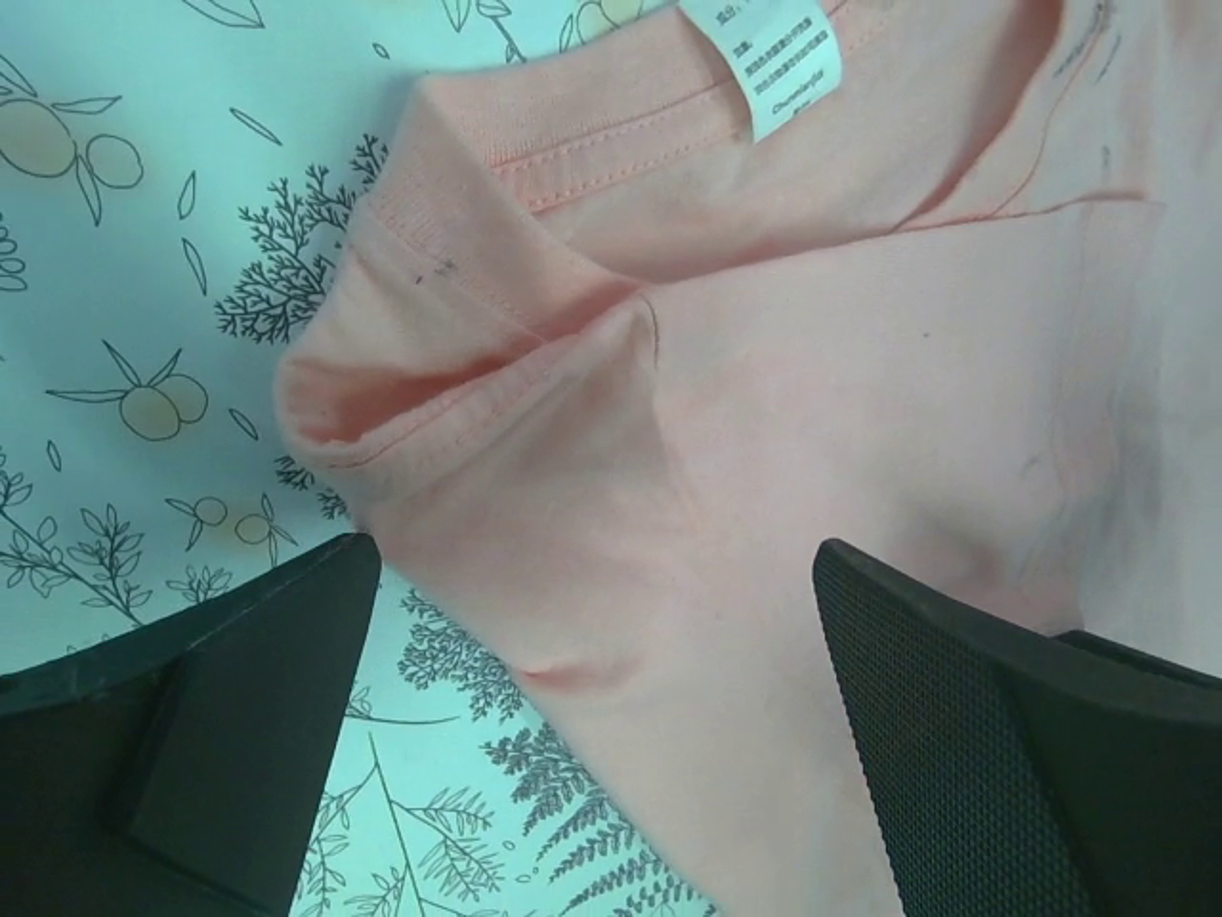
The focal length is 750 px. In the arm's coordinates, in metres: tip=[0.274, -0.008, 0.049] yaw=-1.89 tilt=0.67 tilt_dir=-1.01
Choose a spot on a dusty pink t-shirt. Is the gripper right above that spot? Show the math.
Dusty pink t-shirt: pixel (631, 352)
Going straight down, the gripper lands at: (531, 498)
Gap right in the picture ≈ 0.023 m
Gap up in the picture ≈ 0.034 m
Picture right, in the arm's axes = (cos(yaw), sin(yaw)) = (cos(-1.89), sin(-1.89)) = (-0.314, -0.949)
Picture up, in the arm's axes = (-sin(yaw), cos(yaw)) = (0.949, -0.314)
Move = gap right × picture right + gap up × picture up = 0.023 × (-0.314, -0.949) + 0.034 × (0.949, -0.314) = (0.025, -0.033) m
Target = tip + move = (0.274, -0.008) + (0.025, -0.033) = (0.299, -0.041) m
Distance to move = √(0.025² + (-0.033)²) = 0.041 m
Lined up (within 0.02 m)? 0.041 ≥ 0.02, so no
